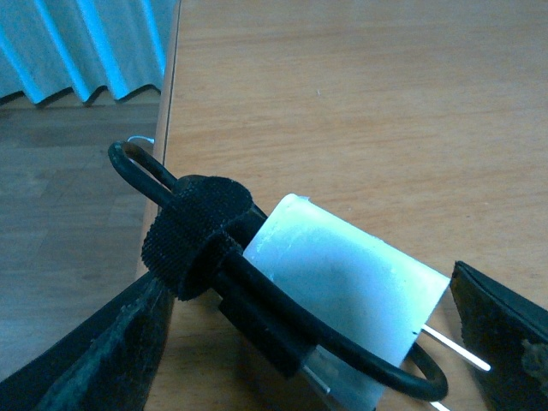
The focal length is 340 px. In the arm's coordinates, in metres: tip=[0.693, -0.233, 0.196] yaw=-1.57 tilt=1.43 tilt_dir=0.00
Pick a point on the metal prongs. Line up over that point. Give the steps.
Metal prongs: pixel (463, 355)
Where the gripper would land: (303, 282)
Offset right in the image ≈ 0.040 m
Offset up in the image ≈ -0.021 m
Image right, in the arm's axes = (cos(yaw), sin(yaw)) = (cos(-1.57), sin(-1.57)) = (0.001, -1.000)
Image up, in the arm's axes = (-sin(yaw), cos(yaw)) = (1.000, 0.001)
Move = offset right × image right + offset up × image up = 0.040 × (0.001, -1.000) + (-0.021) × (1.000, 0.001) = (-0.021, -0.040) m
Target = tip + move = (0.693, -0.233) + (-0.021, -0.040) = (0.672, -0.273) m
Distance to move = √((-0.021)² + (-0.040)²) = 0.045 m
Lined up to begin with (within 0.02 m)? 0.045 ≥ 0.02, so no
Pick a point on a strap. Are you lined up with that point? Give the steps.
Strap: pixel (192, 235)
Where the gripper would land: (303, 282)
Offset right in the image ≈ -0.026 m
Offset up in the image ≈ -0.016 m, ignoring height (the point only appears above the landing spot because of the viewpoint)
Image right, in the arm's axes = (cos(yaw), sin(yaw)) = (cos(-1.57), sin(-1.57)) = (0.001, -1.000)
Image up, in the arm's axes = (-sin(yaw), cos(yaw)) = (1.000, 0.001)
Move = offset right × image right + offset up × image up = -0.026 × (0.001, -1.000) + (-0.016) × (1.000, 0.001) = (-0.016, 0.026) m
Target = tip + move = (0.693, -0.233) + (-0.016, 0.026) = (0.677, -0.207) m
Distance to move = √((-0.016)² + 0.026²) = 0.031 m
Lined up (within 0.02 m)? 0.031 ≥ 0.02, so no
